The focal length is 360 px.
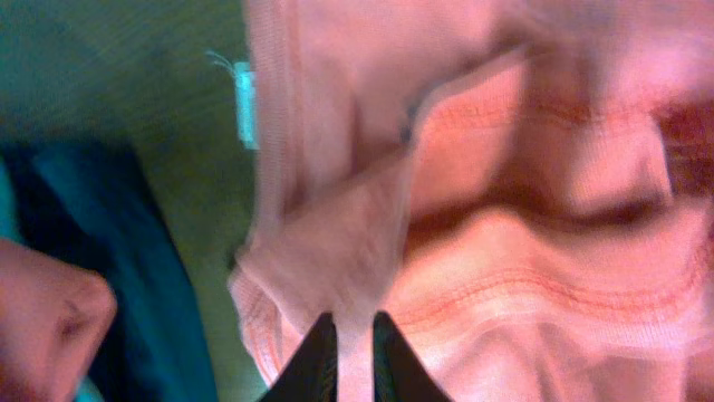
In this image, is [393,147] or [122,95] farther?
[122,95]

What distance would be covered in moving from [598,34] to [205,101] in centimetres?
15.4

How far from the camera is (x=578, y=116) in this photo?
0.11 meters

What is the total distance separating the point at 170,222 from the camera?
195mm

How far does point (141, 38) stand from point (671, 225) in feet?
0.75

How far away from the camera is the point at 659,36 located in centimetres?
9.5

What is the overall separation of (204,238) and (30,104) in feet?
0.53

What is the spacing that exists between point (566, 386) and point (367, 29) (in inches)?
5.76

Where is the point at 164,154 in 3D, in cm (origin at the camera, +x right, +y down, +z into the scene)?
(-10.0, -2.4, 18.7)

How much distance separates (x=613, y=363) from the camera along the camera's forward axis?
121 mm

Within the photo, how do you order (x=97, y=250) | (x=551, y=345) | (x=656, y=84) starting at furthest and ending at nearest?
(x=97, y=250), (x=551, y=345), (x=656, y=84)

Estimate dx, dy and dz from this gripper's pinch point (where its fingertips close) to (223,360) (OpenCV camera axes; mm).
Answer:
(-73, 54, 105)

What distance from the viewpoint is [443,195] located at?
13.1 cm

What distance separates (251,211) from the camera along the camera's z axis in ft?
0.56

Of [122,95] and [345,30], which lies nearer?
[345,30]

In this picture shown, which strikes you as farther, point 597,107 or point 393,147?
point 393,147

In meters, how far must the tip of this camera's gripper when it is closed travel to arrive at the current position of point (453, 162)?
0.07

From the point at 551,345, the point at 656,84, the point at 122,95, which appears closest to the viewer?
the point at 656,84

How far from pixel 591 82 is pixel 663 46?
0.056ft

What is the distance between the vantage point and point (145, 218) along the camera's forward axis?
0.18 meters

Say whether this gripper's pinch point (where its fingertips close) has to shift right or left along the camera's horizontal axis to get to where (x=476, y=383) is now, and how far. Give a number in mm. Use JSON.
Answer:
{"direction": "right", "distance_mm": 46}

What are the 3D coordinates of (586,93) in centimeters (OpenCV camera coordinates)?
(6.8, -3.2, 10.7)

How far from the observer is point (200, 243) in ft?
0.62

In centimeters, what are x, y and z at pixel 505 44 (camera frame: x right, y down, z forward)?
(4.7, -5.1, 11.5)

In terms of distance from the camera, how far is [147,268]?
0.17m

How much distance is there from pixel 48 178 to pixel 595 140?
20.9 centimetres

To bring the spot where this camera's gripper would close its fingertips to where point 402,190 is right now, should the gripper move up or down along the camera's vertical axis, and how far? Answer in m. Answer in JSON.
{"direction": "up", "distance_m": 0.038}
